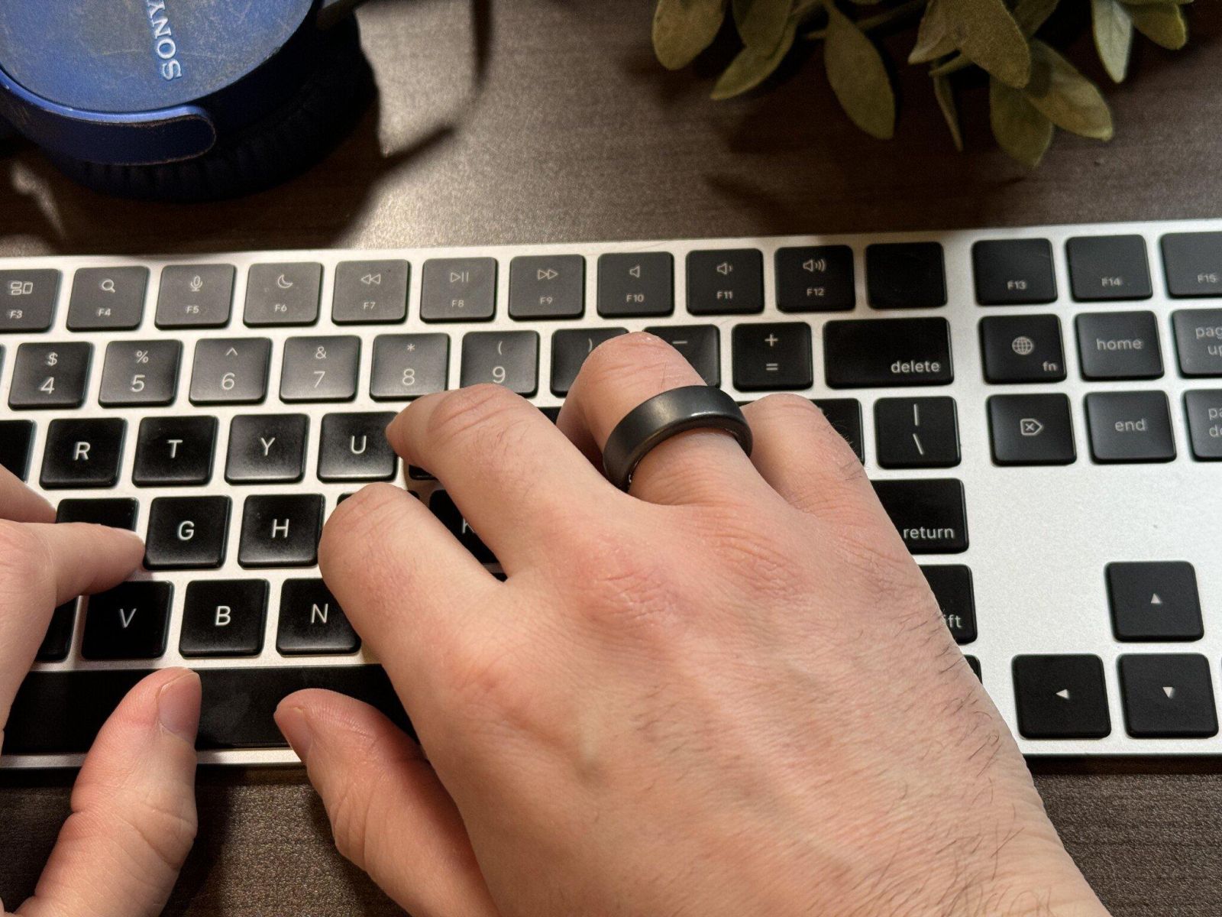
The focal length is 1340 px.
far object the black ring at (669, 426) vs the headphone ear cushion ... the headphone ear cushion
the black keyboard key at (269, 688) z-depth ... 25.9 cm
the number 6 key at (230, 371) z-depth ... 27.6 cm
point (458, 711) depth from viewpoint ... 22.7 cm
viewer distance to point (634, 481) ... 25.0 cm
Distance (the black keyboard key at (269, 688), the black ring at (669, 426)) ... 9.3 cm
